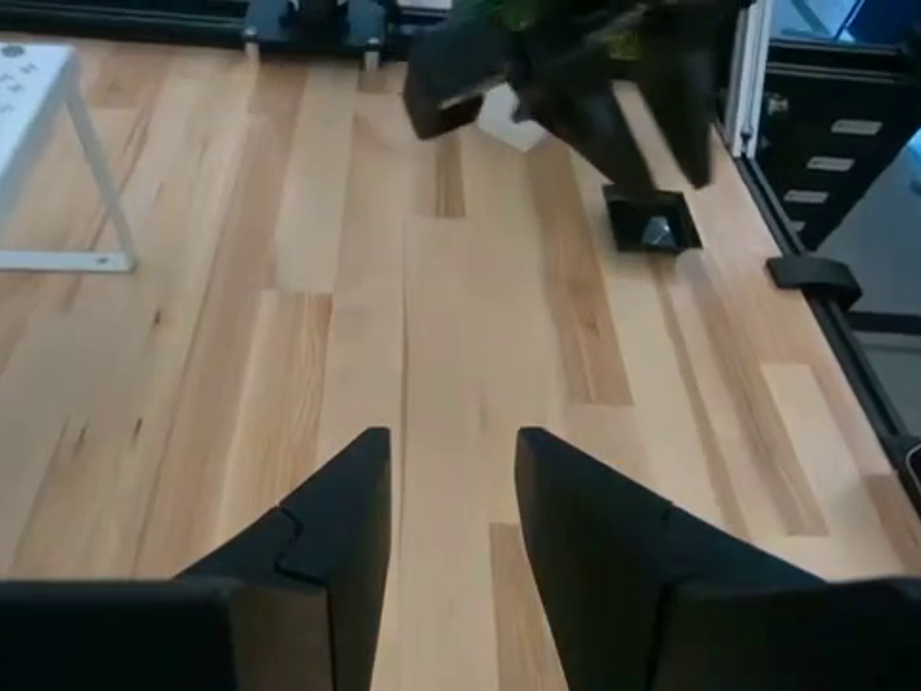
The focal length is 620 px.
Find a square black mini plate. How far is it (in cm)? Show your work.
Position in the image: (651, 219)
Opposite edges: (610, 217), (693, 223)
Apparent size = √((693 − 610)² + (223 − 217)²) = 83 px
Real size ≈ 5.7 cm
Distance from the camera = focal length × real size ÷ apparent size = 620 × 5.7 ÷ 83 = 42.6 cm
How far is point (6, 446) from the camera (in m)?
0.311
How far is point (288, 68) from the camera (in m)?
0.554
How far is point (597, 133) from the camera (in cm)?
27.0
